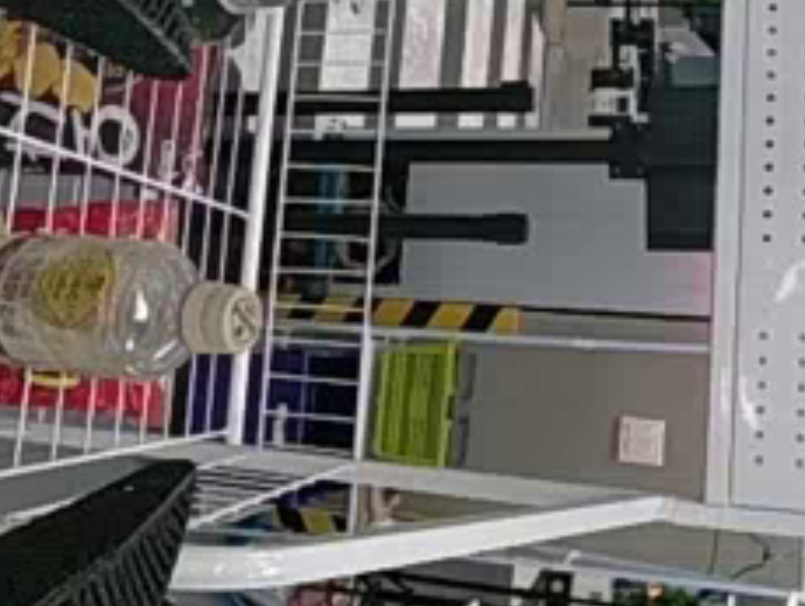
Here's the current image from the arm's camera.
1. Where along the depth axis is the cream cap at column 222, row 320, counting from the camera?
Around 32.2 cm.
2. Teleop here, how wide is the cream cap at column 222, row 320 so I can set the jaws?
Around 3.2 cm.
